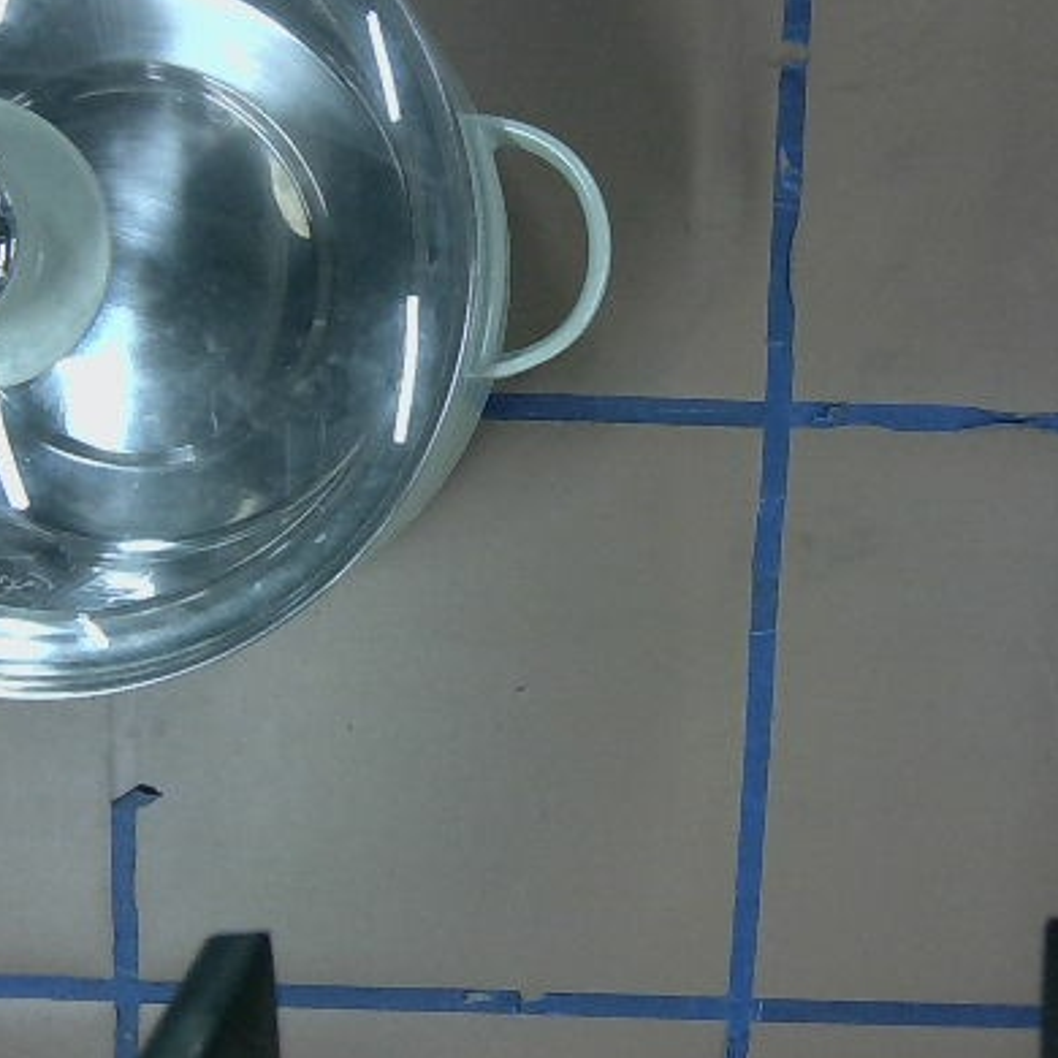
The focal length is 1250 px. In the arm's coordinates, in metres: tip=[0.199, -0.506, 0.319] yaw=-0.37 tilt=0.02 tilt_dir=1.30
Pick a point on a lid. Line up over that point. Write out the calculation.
Lid: pixel (169, 340)
Where the gripper would land: (594, 594)
Gap right in the picture ≈ -0.131 m
Gap up in the picture ≈ 0.093 m
Picture right, in the arm's axes = (cos(yaw), sin(yaw)) = (cos(-0.37), sin(-0.37)) = (0.932, -0.362)
Picture up, in the arm's axes = (-sin(yaw), cos(yaw)) = (0.362, 0.932)
Move = gap right · picture right + gap up · picture up = -0.131 · (0.932, -0.362) + 0.093 · (0.362, 0.932) = (-0.088, 0.134) m
Goal = tip + move = (0.199, -0.506) + (-0.088, 0.134) = (0.111, -0.372) m
Distance to move = √((-0.088)² + 0.134²) = 0.160 m
Lined up before moving (within 0.02 m)? 0.160 ≥ 0.02, so no
